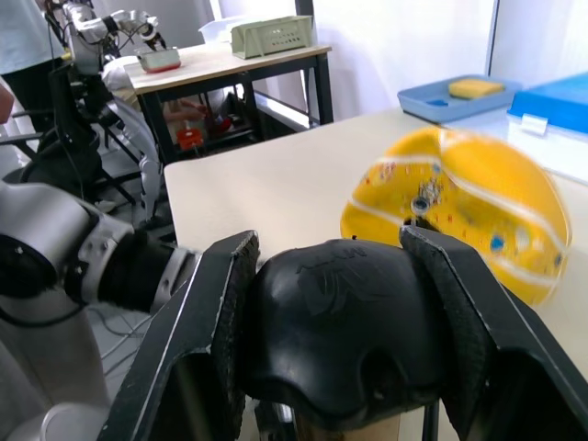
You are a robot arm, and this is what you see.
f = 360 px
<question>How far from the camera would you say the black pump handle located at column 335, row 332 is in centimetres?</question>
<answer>Roughly 6.5 cm from the viewpoint.</answer>
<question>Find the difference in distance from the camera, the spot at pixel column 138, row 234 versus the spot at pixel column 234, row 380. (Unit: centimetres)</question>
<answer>Roughly 22.0 cm.</answer>
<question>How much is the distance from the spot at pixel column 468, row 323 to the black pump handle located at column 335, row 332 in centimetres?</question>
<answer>Best guess: 2.3 cm.</answer>
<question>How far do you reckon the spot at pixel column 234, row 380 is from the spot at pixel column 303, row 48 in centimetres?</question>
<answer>They're about 155.2 cm apart.</answer>
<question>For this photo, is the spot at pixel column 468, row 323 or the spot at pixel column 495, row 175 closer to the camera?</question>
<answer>Going with the spot at pixel column 468, row 323.</answer>
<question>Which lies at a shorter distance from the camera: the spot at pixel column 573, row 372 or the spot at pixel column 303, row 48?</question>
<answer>Closer: the spot at pixel column 573, row 372</answer>
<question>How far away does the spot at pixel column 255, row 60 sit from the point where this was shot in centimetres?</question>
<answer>The camera is 138.0 cm from the spot at pixel column 255, row 60.</answer>
